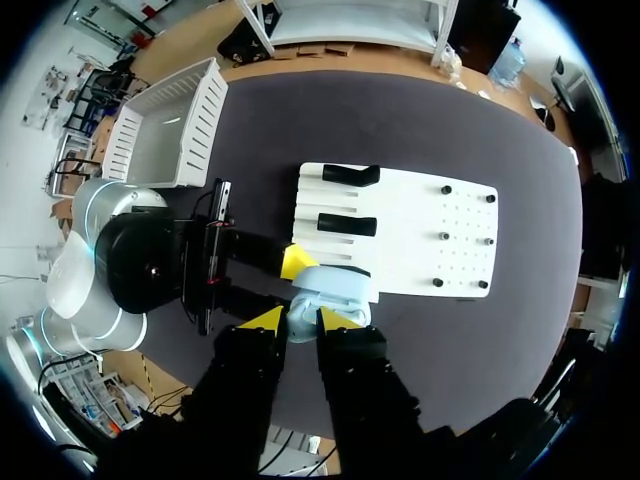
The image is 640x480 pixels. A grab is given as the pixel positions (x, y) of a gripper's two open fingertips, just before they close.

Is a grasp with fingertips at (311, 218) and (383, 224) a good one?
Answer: Yes

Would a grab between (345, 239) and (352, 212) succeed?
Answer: Yes

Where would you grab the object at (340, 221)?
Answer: [[344, 242], [348, 208]]

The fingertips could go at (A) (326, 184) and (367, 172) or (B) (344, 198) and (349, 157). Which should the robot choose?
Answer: B

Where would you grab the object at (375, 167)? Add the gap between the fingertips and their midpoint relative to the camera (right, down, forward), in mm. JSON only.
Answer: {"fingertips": [[349, 194], [352, 162]], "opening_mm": 42, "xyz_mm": [54, -69, 254]}

